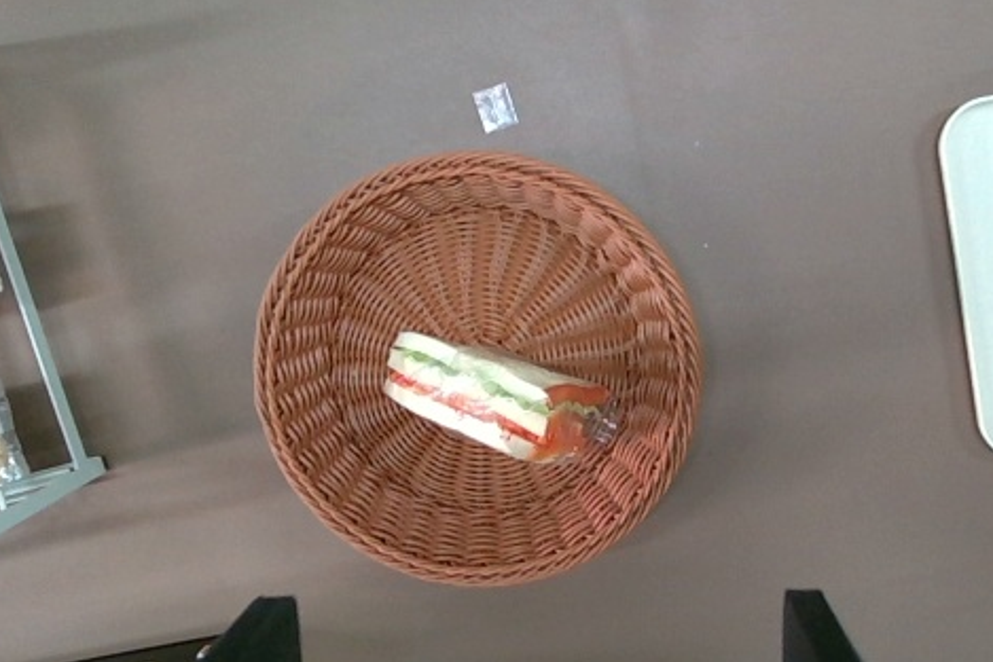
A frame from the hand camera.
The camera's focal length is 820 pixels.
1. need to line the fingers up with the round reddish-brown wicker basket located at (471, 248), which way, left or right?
left
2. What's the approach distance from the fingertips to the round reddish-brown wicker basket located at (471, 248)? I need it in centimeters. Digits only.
42.1
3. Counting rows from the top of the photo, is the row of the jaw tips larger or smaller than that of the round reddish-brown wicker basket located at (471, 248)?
larger
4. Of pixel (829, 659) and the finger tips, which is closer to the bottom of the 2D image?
pixel (829, 659)
